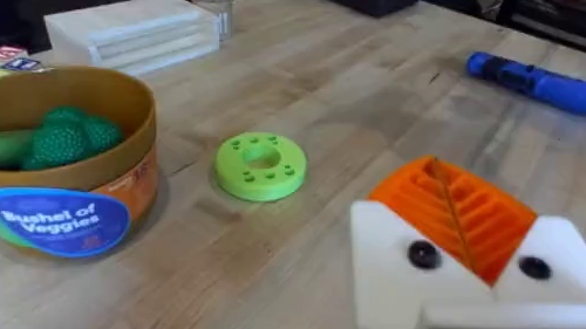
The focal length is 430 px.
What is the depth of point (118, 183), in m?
0.295
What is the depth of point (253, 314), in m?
0.307
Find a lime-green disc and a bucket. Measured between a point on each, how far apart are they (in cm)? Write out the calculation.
Lime-green disc: at (259, 160), depth ≈ 43.6 cm
Bucket: at (65, 210), depth ≈ 28.0 cm
Offset in the image plane ≈ 10.7 cm
Depth offset = 43.6 − 28.0 = 15.6 cm
Total distance = √(offset in the image plane² + depth offset²) = √(10.7² + 15.6²) = 18.9 cm
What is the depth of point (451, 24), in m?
0.869
